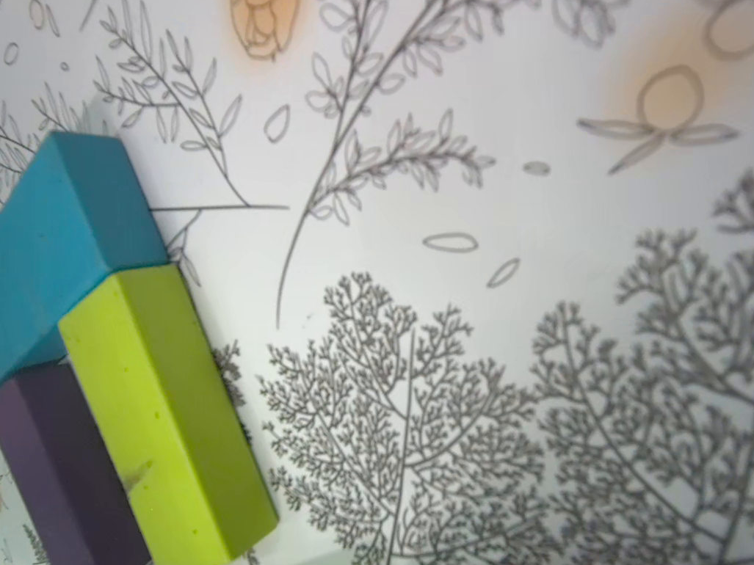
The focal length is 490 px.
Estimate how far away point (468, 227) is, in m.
0.075
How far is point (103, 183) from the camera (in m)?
0.104
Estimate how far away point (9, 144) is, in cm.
13.6
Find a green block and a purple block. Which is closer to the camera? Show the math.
Green block: pixel (132, 332), depth ≈ 10.0 cm
Purple block: pixel (40, 415), depth ≈ 13.6 cm
Compare the depths: 10.0 < 13.6
Closer to the camera: green block
